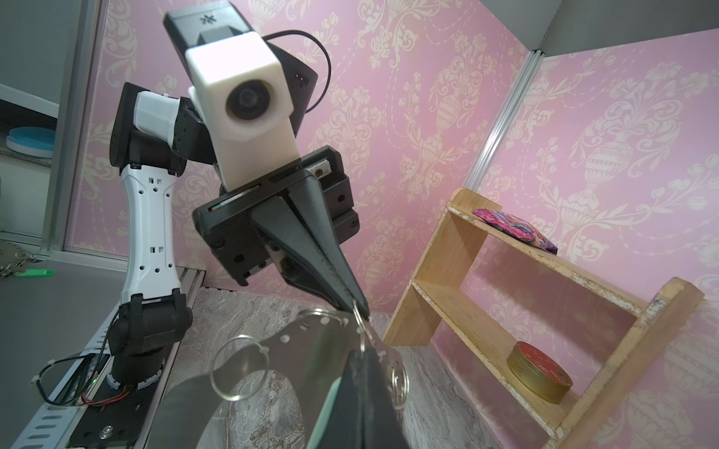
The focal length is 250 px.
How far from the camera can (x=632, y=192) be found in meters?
0.54

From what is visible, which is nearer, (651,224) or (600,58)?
(651,224)

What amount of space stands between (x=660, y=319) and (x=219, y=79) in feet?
1.79

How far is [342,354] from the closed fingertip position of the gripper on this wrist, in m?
0.02

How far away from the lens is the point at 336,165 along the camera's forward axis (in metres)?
0.18

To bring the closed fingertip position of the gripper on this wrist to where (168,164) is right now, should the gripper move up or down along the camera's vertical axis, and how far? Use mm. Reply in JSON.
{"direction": "up", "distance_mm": 134}

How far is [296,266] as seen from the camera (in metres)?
0.16

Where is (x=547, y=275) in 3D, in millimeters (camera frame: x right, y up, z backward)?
(469, -135, -637)

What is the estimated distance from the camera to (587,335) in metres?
0.54

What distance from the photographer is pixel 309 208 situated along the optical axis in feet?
0.49

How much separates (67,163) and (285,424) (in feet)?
2.15

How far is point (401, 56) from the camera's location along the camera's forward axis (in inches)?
27.33

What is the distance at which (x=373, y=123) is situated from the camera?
732mm

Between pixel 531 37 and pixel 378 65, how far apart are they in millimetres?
534

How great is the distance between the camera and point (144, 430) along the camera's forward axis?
358 millimetres

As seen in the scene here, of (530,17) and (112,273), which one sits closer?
(112,273)

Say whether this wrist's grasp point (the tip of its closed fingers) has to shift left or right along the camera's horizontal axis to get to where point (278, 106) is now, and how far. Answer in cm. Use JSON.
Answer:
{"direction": "left", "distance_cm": 4.0}

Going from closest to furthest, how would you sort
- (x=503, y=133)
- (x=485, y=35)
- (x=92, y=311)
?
(x=92, y=311), (x=485, y=35), (x=503, y=133)

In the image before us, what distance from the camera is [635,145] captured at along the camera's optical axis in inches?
21.77

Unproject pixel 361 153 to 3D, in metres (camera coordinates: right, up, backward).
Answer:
(0.000, 0.182, -0.749)

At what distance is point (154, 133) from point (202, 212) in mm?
309

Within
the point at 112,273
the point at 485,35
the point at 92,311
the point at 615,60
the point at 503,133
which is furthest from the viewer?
the point at 503,133

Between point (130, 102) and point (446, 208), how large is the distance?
637 millimetres

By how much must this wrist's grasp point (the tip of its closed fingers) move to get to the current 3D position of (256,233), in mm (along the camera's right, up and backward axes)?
(-61, 42, -55)

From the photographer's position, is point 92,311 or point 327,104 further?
point 327,104

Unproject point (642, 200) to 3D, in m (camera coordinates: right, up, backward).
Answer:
(0.582, 0.036, -0.523)

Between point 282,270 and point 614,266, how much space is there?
0.70 metres
